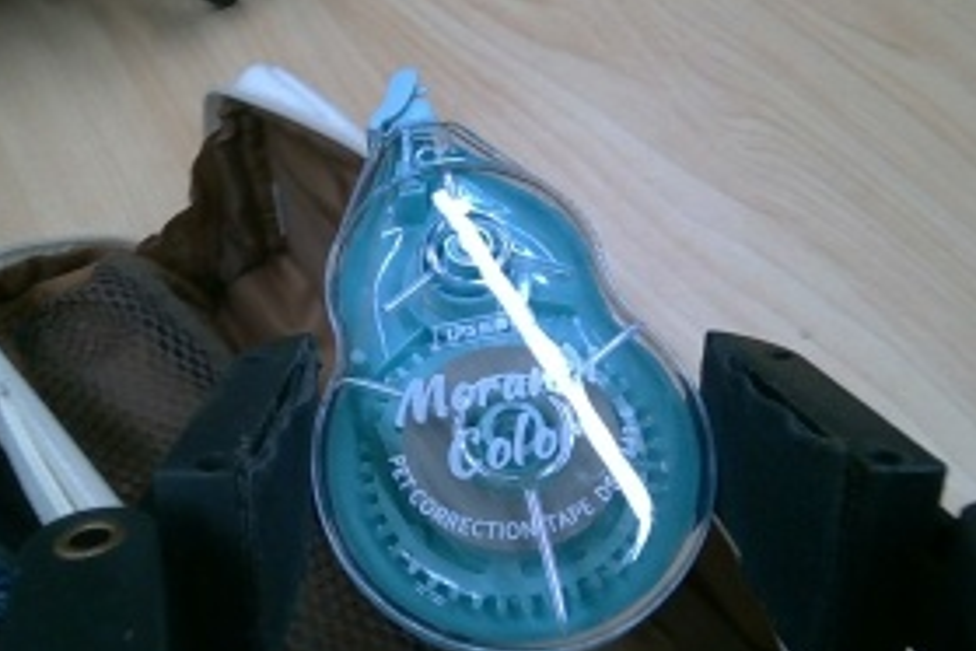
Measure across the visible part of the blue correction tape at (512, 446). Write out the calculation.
True size ≈ 4.0 cm
Edges: (314, 485), (608, 288)
Size in the image = √((608 − 314)² + (485 − 288)²) = 354 px
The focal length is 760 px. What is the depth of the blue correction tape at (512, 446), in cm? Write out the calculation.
Distance = focal length × true size ÷ size in the image = 760 × 4.0 ÷ 354 = 8.6 cm
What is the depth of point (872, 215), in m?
0.276
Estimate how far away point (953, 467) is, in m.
0.237
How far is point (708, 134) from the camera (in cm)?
29.7
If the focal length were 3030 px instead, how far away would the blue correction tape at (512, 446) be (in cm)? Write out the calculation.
Distance = focal length × true size ÷ size in the image = 3030 × 4.0 ÷ 354 = 34.2 cm
